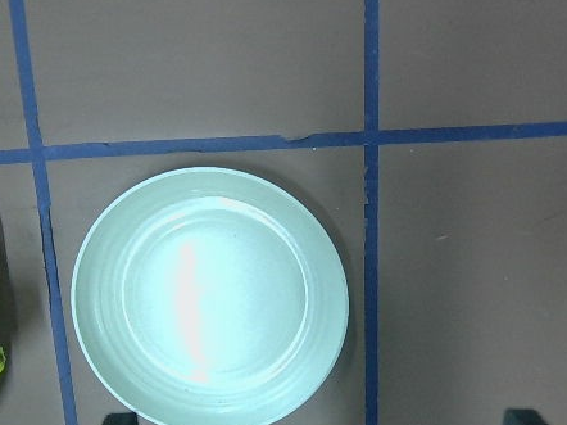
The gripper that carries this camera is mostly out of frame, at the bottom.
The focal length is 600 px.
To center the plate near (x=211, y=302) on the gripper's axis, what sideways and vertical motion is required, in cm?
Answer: left 6.7 / down 3.9
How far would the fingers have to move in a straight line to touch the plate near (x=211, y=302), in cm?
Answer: 29.3
